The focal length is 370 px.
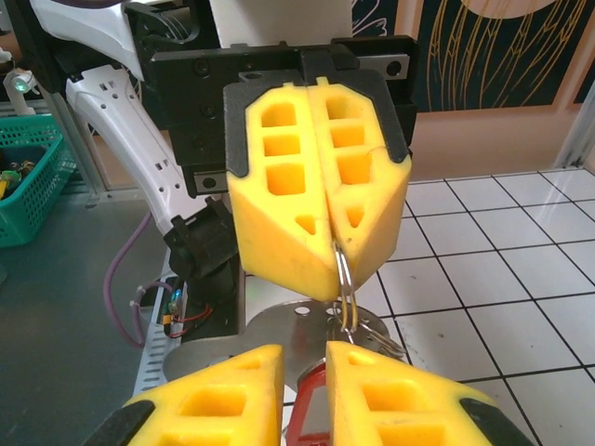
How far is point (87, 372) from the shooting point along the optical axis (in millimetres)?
444

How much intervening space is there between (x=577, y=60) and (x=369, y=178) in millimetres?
834

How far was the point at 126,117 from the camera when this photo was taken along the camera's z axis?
1.353 ft

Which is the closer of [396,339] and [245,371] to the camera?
[245,371]

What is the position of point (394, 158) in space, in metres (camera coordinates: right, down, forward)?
(0.027, -0.019, 0.101)

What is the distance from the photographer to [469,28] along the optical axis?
636 mm

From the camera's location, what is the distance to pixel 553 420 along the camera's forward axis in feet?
1.266

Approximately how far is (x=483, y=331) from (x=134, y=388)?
437 mm

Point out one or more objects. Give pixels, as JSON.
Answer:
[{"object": "red-tagged key", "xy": [310, 413]}, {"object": "keyring", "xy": [344, 279]}]

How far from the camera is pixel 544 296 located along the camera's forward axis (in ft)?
1.672

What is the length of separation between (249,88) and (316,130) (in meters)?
0.027

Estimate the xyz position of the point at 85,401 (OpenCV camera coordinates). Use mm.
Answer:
(-243, 200, 416)

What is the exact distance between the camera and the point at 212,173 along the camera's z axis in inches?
6.36

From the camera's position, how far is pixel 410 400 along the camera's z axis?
7.1 cm

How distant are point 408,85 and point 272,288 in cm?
41.9

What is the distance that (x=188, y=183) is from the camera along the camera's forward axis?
164 mm

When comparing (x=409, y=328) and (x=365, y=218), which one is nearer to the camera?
(x=365, y=218)

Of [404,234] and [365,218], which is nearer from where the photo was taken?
[365,218]
